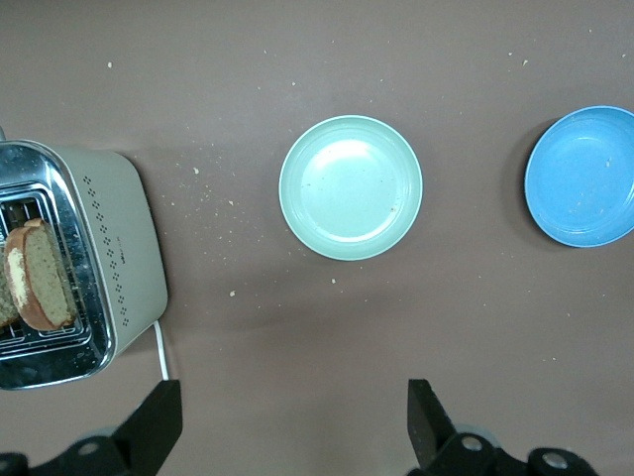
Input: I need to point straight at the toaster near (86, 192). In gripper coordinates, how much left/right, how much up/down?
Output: The sideways and vertical offset from the gripper's axis to the toaster near (86, 192) is 225 mm to the left and 92 mm up.
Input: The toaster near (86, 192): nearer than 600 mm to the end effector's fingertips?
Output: Yep.
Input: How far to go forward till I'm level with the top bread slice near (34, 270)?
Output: About 176 mm.
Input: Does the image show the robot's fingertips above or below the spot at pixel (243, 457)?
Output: The robot's fingertips appear above the spot at pixel (243, 457) in the image.
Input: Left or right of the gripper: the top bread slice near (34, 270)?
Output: Left, I think.
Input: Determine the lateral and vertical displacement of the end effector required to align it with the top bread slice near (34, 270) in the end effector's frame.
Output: Shift 244 mm to the left and 22 mm up.
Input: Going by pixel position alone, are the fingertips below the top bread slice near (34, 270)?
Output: Yep.
